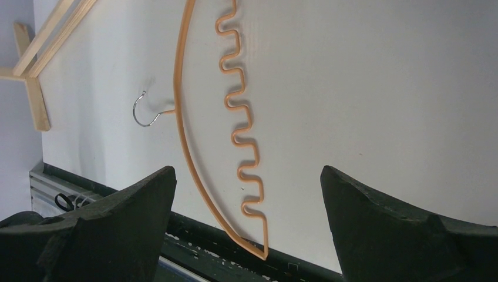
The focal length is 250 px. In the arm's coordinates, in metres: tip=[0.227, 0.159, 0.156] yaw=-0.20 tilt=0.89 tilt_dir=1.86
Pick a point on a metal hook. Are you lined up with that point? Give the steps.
Metal hook: pixel (171, 111)
Where the gripper would land if lowered vertically: (318, 140)
Gap right in the image ≈ -0.221 m
Gap up in the image ≈ 0.030 m
Image right, in the arm's axes = (cos(yaw), sin(yaw)) = (cos(-0.20), sin(-0.20)) = (0.980, -0.199)
Image up, in the arm's axes = (-sin(yaw), cos(yaw)) = (0.199, 0.980)
Move = gap right * image right + gap up * image up = -0.221 * (0.980, -0.199) + 0.030 * (0.199, 0.980) = (-0.211, 0.073) m
Goal = tip + move = (0.227, 0.159) + (-0.211, 0.073) = (0.016, 0.232) m
Length of the move = sqrt((-0.211)^2 + 0.073^2) = 0.223 m
Lined up (within 0.02 m)? 0.223 >= 0.02, so no
